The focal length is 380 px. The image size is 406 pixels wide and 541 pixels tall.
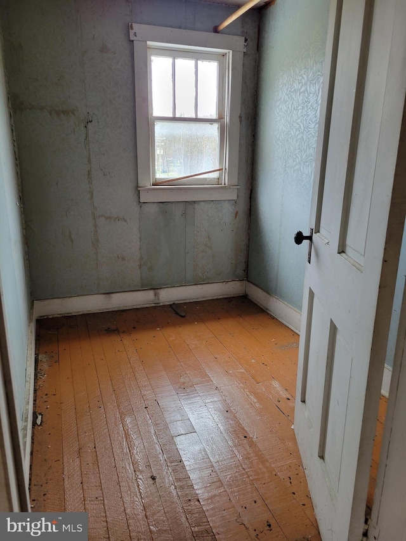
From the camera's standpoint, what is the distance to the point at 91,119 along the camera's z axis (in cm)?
292

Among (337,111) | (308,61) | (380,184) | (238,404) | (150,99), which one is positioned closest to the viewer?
(380,184)

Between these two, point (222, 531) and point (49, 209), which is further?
point (49, 209)

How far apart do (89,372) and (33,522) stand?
4.25ft

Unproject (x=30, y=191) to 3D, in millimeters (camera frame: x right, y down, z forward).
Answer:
(-1314, -598, 2879)

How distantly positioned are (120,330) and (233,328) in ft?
2.94

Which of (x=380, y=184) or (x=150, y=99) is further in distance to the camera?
(x=150, y=99)

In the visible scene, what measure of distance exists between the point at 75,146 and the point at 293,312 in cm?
214

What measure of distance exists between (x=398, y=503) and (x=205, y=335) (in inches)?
79.2

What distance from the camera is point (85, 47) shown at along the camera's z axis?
2.78 metres

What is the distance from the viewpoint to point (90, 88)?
2.87m

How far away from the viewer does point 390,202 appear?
2.84 feet

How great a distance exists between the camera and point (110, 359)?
2.54 m

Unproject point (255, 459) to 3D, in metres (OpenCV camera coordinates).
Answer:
(0.24, 0.85, 1.71)

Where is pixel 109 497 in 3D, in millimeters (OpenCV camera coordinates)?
(-369, 896, 1494)

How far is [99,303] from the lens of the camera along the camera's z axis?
3293mm

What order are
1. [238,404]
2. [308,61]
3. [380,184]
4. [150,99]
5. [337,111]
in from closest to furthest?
[380,184]
[337,111]
[238,404]
[308,61]
[150,99]

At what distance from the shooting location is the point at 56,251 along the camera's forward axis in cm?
305

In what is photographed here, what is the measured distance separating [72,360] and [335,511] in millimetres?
1855

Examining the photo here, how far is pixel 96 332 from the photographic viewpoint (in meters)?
2.92

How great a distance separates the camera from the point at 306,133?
2.67 metres

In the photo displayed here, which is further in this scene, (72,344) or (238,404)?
(72,344)

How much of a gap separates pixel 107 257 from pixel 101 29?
5.63ft
